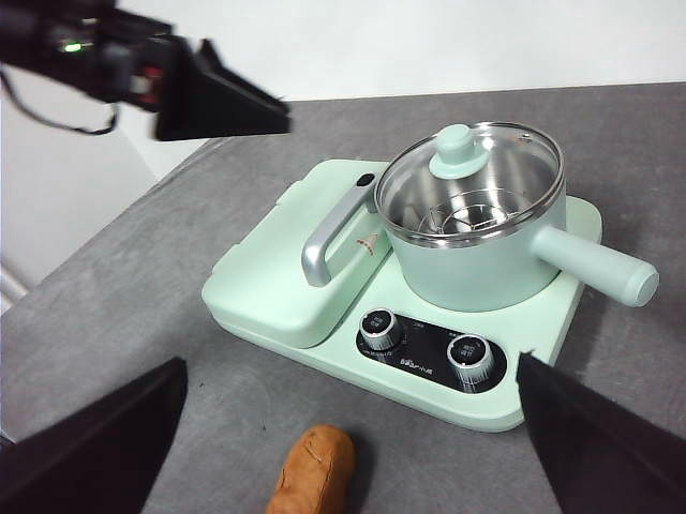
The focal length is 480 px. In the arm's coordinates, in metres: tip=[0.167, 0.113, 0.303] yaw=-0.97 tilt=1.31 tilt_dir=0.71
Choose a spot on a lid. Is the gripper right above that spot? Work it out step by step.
Lid: pixel (470, 182)
Spot straight below the gripper: below the image
Error right in the image ≈ 0.057 m
Error up in the image ≈ 0.282 m
Image right, in the arm's axes = (cos(yaw), sin(yaw)) = (cos(-0.97), sin(-0.97)) = (0.565, -0.825)
Image up, in the arm's axes = (-sin(yaw), cos(yaw)) = (0.825, 0.565)
Move = error right × image right + error up × image up = 0.057 × (0.565, -0.825) + 0.282 × (0.825, 0.565) = (0.265, 0.112) m
New position = tip + move = (0.167, 0.113) + (0.265, 0.112) = (0.432, 0.225) m
Length of the move = √(0.265² + 0.112²) = 0.288 m
Lined up (within 0.02 m)? 0.288 ≥ 0.02, so no
